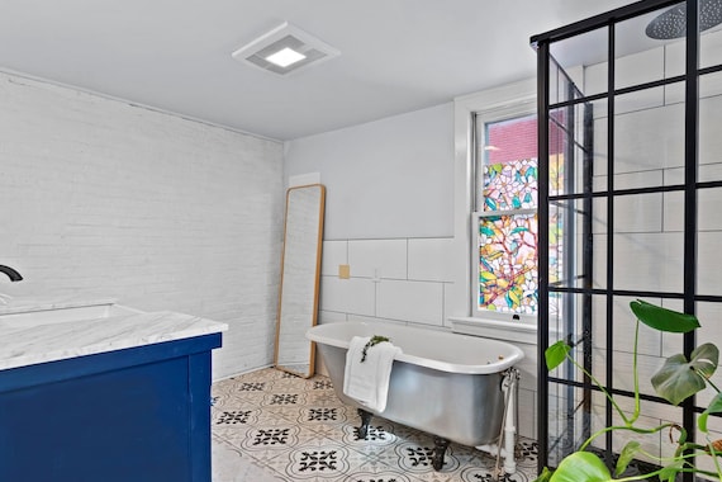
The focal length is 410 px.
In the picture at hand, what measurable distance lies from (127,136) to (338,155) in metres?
1.71

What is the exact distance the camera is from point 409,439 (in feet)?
8.65

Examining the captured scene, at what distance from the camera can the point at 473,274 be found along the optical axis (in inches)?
116

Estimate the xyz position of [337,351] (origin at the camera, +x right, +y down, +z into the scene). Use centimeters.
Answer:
(-16, 74, 273)

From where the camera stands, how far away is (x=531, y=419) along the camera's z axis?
2.61 metres

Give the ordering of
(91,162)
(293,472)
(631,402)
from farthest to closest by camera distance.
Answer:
(91,162) > (293,472) > (631,402)

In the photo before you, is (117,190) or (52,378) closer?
(52,378)

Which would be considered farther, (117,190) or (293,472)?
(117,190)

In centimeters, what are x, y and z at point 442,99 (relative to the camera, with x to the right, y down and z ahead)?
(60, -104, 305)

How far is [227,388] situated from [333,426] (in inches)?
47.3

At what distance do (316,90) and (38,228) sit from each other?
205cm

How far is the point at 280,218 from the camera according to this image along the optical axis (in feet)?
14.0

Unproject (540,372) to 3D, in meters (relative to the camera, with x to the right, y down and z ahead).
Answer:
(0.67, 0.49, 1.52)

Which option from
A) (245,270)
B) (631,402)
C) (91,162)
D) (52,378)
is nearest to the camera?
(52,378)

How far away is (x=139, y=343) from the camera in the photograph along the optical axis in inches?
45.5

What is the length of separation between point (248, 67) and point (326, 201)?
64.0 inches

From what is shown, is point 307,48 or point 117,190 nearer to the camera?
point 307,48

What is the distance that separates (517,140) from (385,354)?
1.71m

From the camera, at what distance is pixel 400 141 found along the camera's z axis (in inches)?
134

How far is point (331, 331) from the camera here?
3.21 meters

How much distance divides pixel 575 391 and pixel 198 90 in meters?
2.89

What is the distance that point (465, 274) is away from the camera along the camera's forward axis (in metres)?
2.94

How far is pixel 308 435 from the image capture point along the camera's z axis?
105 inches
